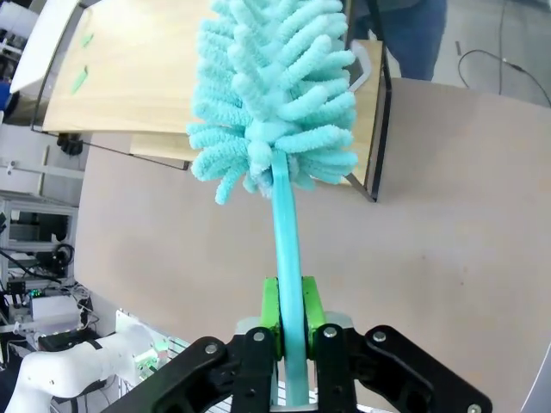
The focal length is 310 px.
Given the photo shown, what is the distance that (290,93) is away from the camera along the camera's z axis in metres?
0.151

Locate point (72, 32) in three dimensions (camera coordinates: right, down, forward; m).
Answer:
(-0.304, -0.271, 0.336)

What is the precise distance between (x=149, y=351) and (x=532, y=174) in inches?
39.99

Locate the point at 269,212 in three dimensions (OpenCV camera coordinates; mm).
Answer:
(-12, -1, 569)

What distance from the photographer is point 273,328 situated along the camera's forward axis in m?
0.126

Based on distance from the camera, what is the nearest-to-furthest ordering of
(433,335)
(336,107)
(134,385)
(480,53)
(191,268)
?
1. (336,107)
2. (433,335)
3. (191,268)
4. (134,385)
5. (480,53)

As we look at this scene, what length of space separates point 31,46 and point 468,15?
2.376m

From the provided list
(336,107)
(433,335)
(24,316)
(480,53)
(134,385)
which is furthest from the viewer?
(24,316)

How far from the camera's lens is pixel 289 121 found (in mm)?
151

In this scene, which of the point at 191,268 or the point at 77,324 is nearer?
the point at 191,268

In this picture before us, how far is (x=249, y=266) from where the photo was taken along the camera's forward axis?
1.899 ft

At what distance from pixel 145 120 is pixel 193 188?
397 mm

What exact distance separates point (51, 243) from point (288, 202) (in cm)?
231.7

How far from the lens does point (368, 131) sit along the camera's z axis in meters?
0.353

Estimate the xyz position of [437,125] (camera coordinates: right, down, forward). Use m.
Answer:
(0.275, -0.149, 0.462)

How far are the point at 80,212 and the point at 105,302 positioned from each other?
4.797ft

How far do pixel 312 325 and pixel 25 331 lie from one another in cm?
249.9

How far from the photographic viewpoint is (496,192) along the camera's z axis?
41.9 centimetres

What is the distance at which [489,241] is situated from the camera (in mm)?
421

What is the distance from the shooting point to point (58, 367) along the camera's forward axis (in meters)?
0.495

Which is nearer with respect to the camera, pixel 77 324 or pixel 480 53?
pixel 480 53

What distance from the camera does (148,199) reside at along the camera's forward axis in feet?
2.253

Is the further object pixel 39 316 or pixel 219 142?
pixel 39 316
